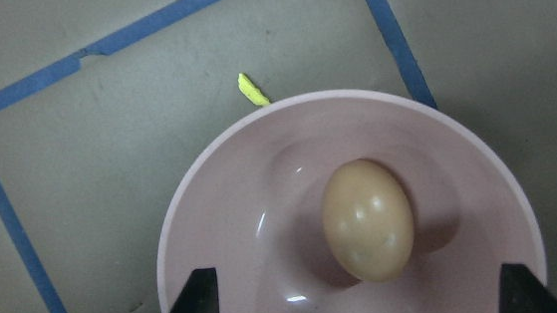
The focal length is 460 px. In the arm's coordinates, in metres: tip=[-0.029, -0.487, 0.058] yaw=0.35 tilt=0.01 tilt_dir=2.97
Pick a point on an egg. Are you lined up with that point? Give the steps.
Egg: at (367, 211)
Spot straight below the gripper: (347, 231)
Offset right in the image ≈ 0.009 m
Offset up in the image ≈ 0.010 m
Image right, in the arm's axes = (cos(yaw), sin(yaw)) = (cos(0.35), sin(0.35)) = (0.939, 0.343)
Image up, in the arm's axes = (-sin(yaw), cos(yaw)) = (-0.343, 0.939)
Move = offset right * image right + offset up * image up = 0.009 * (0.939, 0.343) + 0.010 * (-0.343, 0.939) = (0.005, 0.012) m
Goal = tip + move = (-0.029, -0.487) + (0.005, 0.012) = (-0.024, -0.475) m
Length of the move = sqrt(0.005^2 + 0.012^2) = 0.013 m
Lined up (within 0.02 m)? 0.013 < 0.02, so yes
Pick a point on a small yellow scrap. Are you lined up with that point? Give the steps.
Small yellow scrap: at (251, 92)
Spot straight below the gripper: (347, 231)
Offset right in the image ≈ -0.045 m
Offset up in the image ≈ 0.061 m
Image right, in the arm's axes = (cos(yaw), sin(yaw)) = (cos(0.35), sin(0.35)) = (0.939, 0.343)
Image up, in the arm's axes = (-sin(yaw), cos(yaw)) = (-0.343, 0.939)
Move = offset right * image right + offset up * image up = -0.045 * (0.939, 0.343) + 0.061 * (-0.343, 0.939) = (-0.063, 0.042) m
Goal = tip + move = (-0.029, -0.487) + (-0.063, 0.042) = (-0.092, -0.445) m
Length of the move = sqrt((-0.063)^2 + 0.042^2) = 0.076 m
Lined up (within 0.02 m)? 0.076 >= 0.02, so no
